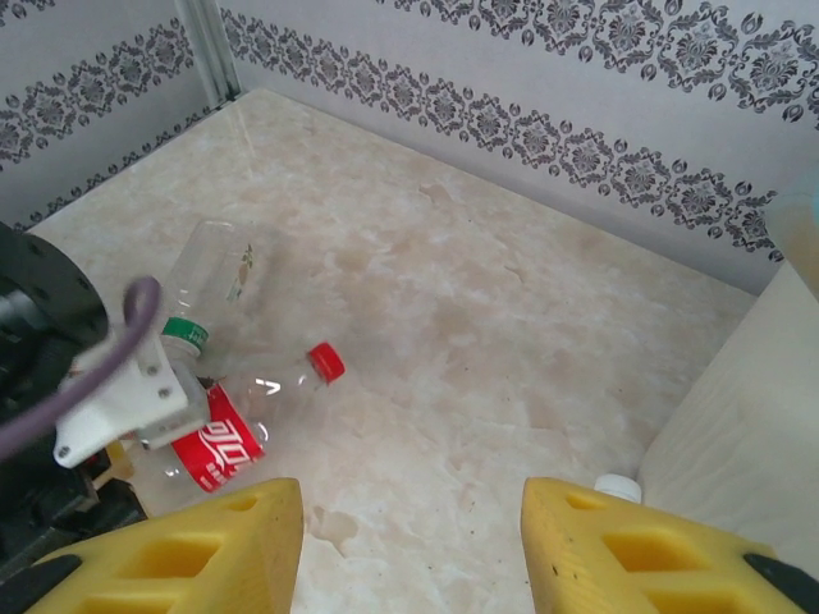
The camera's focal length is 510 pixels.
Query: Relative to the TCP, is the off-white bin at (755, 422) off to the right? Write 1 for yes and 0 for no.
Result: 1
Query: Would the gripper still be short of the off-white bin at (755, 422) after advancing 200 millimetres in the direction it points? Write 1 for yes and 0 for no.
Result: 0
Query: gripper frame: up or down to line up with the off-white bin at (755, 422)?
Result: down
